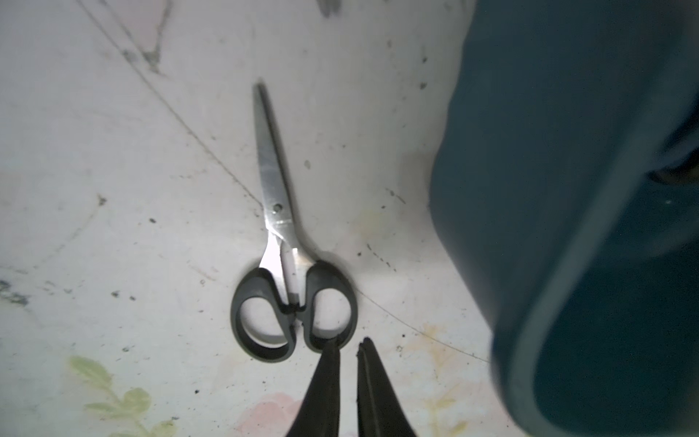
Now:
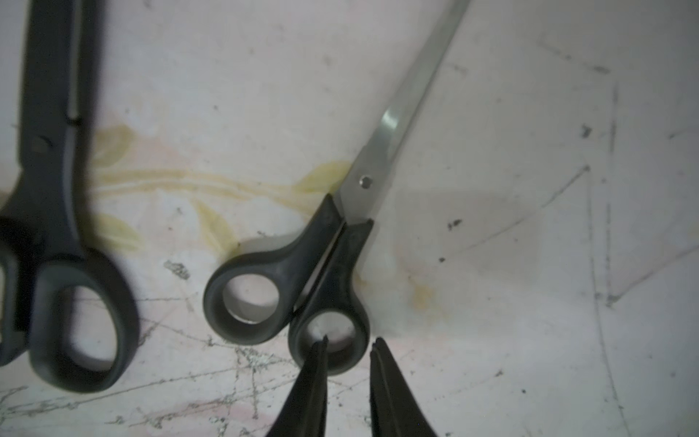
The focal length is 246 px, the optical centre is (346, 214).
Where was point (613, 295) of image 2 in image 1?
[146, 51]
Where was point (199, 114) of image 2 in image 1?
out of view
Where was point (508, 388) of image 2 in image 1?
[131, 219]
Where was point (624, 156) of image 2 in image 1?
out of view
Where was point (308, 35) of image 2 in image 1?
out of view
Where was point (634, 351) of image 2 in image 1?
[239, 139]
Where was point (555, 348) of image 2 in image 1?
[139, 150]
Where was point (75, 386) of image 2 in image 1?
out of view
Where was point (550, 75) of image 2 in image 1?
out of view
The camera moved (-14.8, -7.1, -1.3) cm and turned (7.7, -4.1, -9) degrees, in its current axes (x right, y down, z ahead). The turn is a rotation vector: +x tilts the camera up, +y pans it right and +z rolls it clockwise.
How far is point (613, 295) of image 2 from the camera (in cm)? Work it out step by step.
Same point in image 1: (146, 51)
Lens distortion: small, but non-square pixels can throw off triangulation
Depth by eye: about 9.4 cm
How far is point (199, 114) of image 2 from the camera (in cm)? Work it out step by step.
Same point in image 1: out of view, so can't triangulate
Depth by eye: about 7.6 cm
